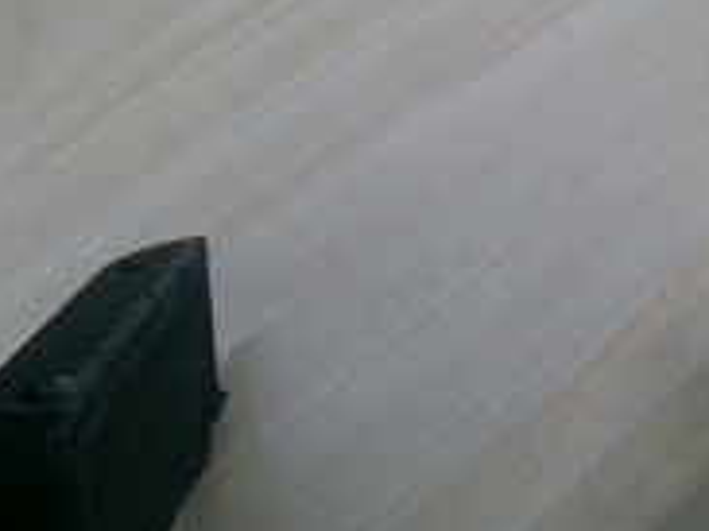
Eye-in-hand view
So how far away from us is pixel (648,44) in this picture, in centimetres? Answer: about 13.0 centimetres
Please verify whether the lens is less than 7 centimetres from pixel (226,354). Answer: no
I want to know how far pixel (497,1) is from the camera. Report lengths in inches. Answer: about 5.3 inches
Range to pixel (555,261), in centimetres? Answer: about 11.4 centimetres
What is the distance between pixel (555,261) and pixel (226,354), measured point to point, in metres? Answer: about 0.046 metres
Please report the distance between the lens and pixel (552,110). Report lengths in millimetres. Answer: about 125 millimetres
